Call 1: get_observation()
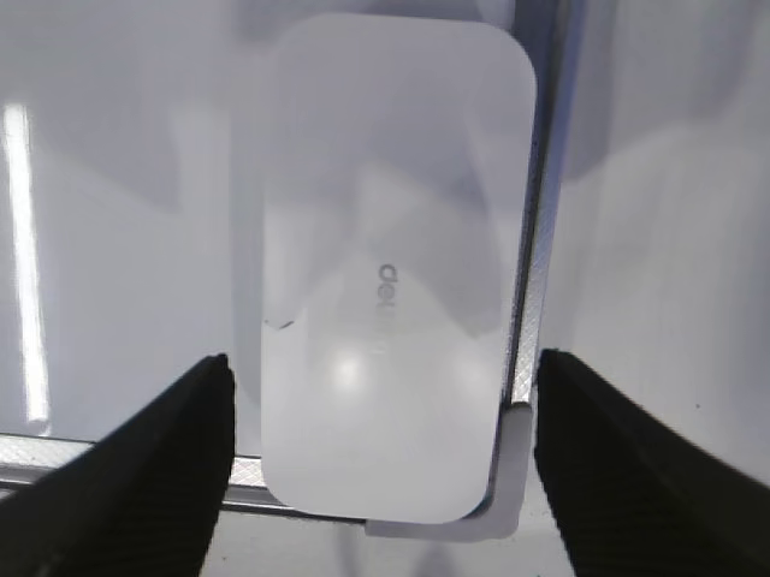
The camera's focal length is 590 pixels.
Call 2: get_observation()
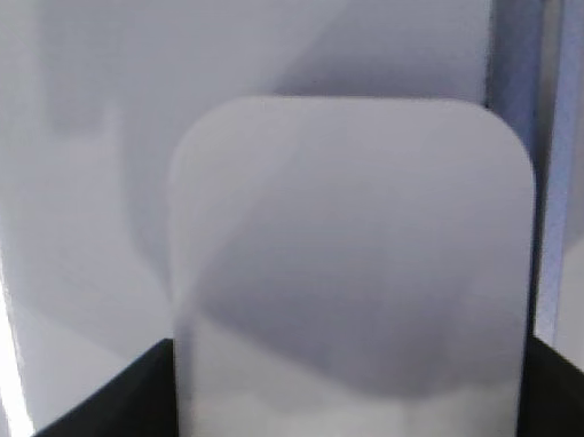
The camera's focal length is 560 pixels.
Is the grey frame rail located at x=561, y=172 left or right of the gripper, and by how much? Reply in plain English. Around 49 millimeters to the right.
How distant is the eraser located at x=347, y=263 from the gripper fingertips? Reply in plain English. 33 millimeters.
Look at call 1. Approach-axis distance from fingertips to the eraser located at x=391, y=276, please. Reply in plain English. 31 millimeters or so.
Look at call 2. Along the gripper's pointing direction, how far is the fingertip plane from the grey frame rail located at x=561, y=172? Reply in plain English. About 22 millimeters, forward only.
